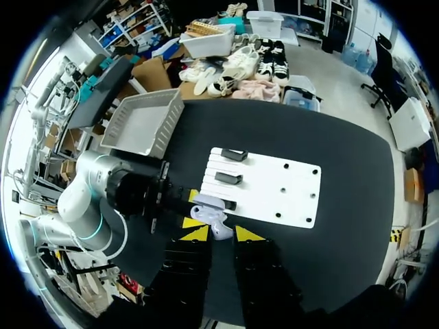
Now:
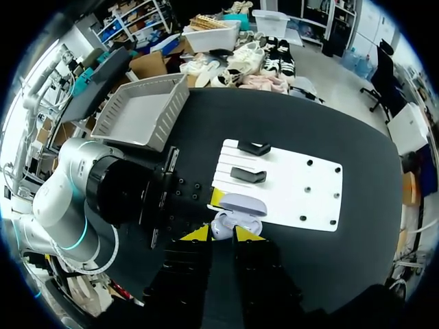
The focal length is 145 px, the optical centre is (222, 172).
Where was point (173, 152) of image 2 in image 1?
[165, 164]
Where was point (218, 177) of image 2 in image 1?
[206, 179]
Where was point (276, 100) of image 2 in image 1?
[260, 109]
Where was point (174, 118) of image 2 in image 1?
[171, 129]
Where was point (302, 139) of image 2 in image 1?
[281, 144]
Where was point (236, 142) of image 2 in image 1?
[220, 150]
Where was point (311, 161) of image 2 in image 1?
[287, 164]
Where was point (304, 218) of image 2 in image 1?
[279, 215]
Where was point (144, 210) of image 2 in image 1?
[146, 206]
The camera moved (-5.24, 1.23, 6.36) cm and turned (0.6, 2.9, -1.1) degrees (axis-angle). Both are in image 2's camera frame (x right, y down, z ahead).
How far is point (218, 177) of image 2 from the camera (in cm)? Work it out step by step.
In image 1: (206, 179)
Lens distortion: small
Corrected for the turn = (206, 179) rotated by (-0.6, -2.9, 1.1) degrees = (198, 180)
Shift in x = 198 - 218 = -20 px
Pixels from centre = 198 - 222 = -24 px
Depth = (focal length · move right - pixels from centre · move ahead) / shift = (145 · (-5.24) - (-24) · 6.36) / (-20) = (-759.8 - (-152.64)) / (-20) = -607.16 / (-20) = 30.4 cm
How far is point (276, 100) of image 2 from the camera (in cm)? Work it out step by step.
In image 1: (260, 109)
Lens distortion: too large to triangulate
Estimated depth ≈ 34.9 cm
